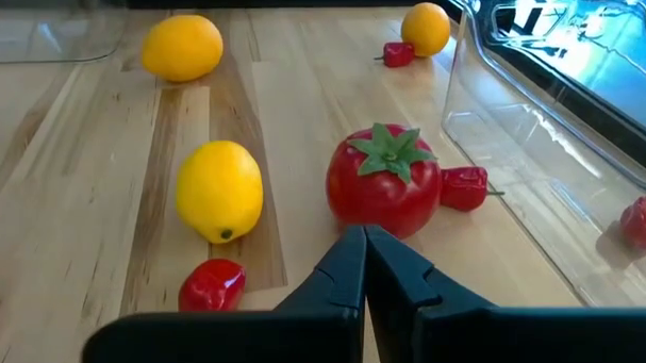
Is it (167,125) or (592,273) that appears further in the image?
(167,125)

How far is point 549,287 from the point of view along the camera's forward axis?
0.668 feet

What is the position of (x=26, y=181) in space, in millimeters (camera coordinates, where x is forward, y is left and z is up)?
(245, 204, 0)

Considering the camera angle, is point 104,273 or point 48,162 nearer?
point 104,273

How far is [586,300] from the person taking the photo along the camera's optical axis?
19.9 centimetres

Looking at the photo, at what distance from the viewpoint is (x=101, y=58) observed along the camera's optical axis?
1.243 ft

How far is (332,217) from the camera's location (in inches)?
9.27

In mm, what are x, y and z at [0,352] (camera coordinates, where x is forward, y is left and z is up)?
(168, 150, -80)

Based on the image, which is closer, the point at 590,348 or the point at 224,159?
the point at 590,348

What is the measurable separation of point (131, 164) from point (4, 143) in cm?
10.1

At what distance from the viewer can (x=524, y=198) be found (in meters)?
0.258

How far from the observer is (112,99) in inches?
12.72

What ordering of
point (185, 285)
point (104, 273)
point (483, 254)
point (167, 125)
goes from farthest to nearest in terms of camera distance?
point (167, 125) > point (483, 254) > point (104, 273) > point (185, 285)

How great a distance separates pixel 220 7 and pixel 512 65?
1.340ft

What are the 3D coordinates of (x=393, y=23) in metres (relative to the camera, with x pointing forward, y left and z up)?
(0.503, -0.104, 0.232)

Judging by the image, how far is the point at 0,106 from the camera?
304mm

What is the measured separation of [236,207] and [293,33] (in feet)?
1.094

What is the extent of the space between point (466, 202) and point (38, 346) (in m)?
0.253

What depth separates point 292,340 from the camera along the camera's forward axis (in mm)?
35

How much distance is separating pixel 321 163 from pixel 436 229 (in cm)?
10.0

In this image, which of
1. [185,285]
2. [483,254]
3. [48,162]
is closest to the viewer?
[185,285]

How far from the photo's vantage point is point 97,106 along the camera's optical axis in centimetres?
31.3

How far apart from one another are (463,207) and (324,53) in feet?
0.871
